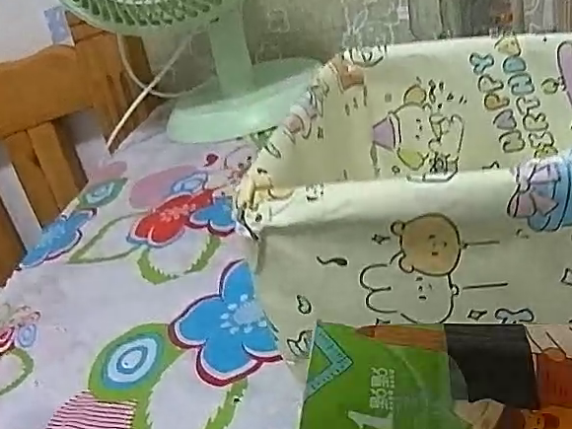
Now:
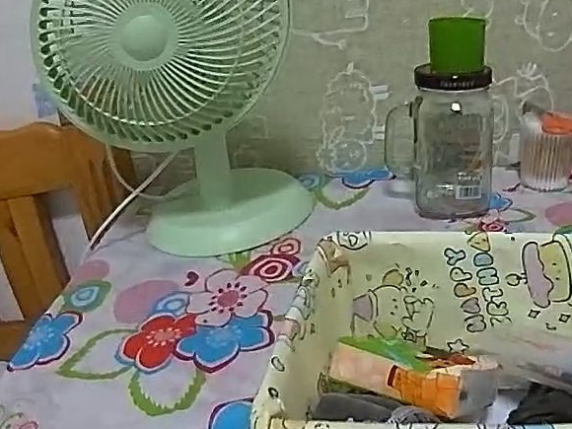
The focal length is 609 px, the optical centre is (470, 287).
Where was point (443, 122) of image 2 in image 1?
out of view
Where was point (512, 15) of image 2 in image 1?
out of view
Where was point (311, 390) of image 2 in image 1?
hidden
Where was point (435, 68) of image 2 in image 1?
out of view
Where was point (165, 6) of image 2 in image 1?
out of view
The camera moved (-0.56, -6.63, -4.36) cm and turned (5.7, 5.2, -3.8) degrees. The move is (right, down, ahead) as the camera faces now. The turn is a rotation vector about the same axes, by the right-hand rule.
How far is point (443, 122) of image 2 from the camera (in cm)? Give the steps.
Same point in image 1: out of view, so can't triangulate
Depth by eye ≈ 53.5 cm
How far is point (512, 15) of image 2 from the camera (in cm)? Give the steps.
Same point in image 1: out of view, so can't triangulate
Depth by eye ≈ 62.3 cm
